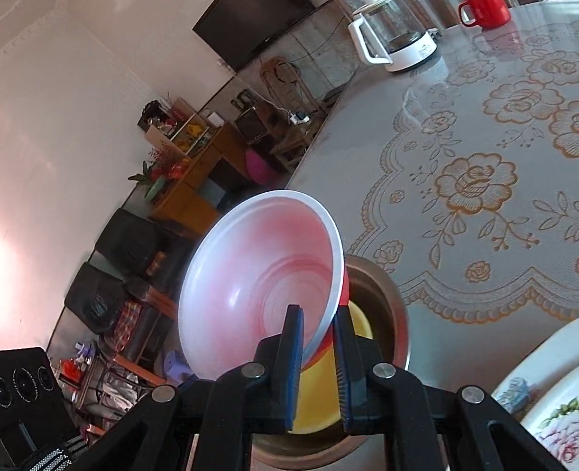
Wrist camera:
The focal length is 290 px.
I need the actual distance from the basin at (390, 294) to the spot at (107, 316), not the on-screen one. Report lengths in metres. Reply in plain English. Looks like 2.71m.
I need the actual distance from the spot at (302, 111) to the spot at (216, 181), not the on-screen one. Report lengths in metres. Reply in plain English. Looks like 1.40m.
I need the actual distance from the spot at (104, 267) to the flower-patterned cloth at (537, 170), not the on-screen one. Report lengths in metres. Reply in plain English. Looks like 3.14m.
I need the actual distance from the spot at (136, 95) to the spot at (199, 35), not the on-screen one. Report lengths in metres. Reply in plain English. Looks like 1.23m.
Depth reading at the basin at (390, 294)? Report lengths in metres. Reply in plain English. Somewhere near 0.18m.
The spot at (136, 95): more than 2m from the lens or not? yep
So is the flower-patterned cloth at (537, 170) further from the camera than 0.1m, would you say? yep
